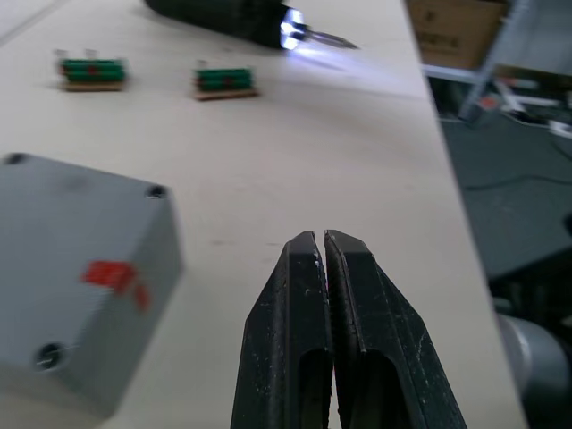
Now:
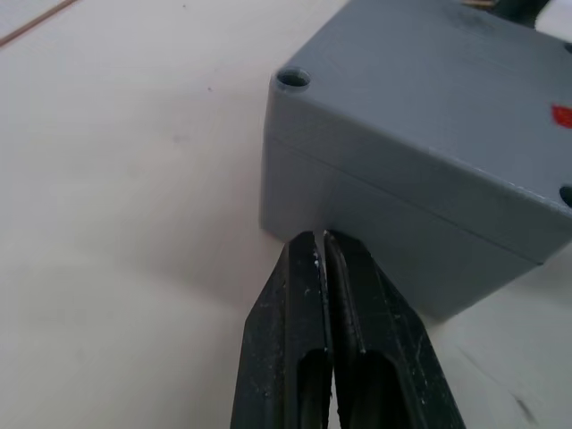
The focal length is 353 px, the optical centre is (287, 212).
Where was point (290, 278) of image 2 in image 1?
on the gripper
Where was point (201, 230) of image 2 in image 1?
out of view
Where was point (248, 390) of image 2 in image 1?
on the gripper
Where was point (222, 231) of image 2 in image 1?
out of view
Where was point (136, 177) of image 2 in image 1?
out of view
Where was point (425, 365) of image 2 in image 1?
on the gripper
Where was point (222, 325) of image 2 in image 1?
out of view
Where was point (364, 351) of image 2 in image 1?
on the gripper
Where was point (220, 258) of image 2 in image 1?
out of view
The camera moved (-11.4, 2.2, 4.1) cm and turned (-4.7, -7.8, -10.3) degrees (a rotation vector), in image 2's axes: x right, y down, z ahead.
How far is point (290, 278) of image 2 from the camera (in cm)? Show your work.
In image 1: it moves with the camera, so can't triangulate
Depth by eye ≈ 7.2 cm
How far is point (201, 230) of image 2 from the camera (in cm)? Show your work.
In image 1: out of view, so can't triangulate
Depth by eye ≈ 11.3 cm
